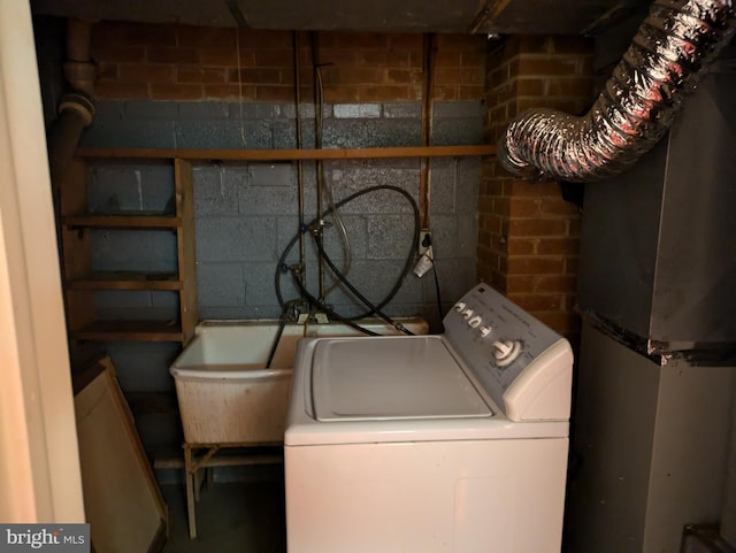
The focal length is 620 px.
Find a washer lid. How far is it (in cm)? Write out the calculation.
Pixel: (392, 379)
Edges: (312, 375), (475, 389)
Size in pixels = sqrt((475 - 312)^2 + (389 - 375)^2) = 164 px
True size: about 46.7 cm
Distance = focal length * true size / size in pixels = 620 * 46.7 / 164 = 176.5 cm
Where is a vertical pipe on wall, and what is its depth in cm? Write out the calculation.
Pixel: (319, 162)
Edges: (314, 31), (321, 300)
Size in pixels = sqrt((321 - 314)^2 + (300 - 31)^2) = 269 px
True size: about 108.4 cm
Distance = focal length * true size / size in pixels = 620 * 108.4 / 269 = 249.8 cm
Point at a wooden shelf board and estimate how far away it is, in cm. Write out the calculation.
Pixel: (294, 154)
Edges: (77, 154), (495, 151)
Size in pixels = sqrt((495 - 77)^2 + (154 - 151)^2) = 418 px
True size: about 152.5 cm
Distance = focal length * true size / size in pixels = 620 * 152.5 / 418 = 226.2 cm
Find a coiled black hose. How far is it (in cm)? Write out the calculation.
Pixel: (344, 277)
Edges: (282, 308), (418, 209)
Size in pixels = sqrt((418 - 282)^2 + (308 - 209)^2) = 168 px
True size: about 69.0 cm
Distance = focal length * true size / size in pixels = 620 * 69.0 / 168 = 254.6 cm
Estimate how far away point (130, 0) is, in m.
1.717
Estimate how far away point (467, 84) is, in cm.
250.8
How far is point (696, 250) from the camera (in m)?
1.590
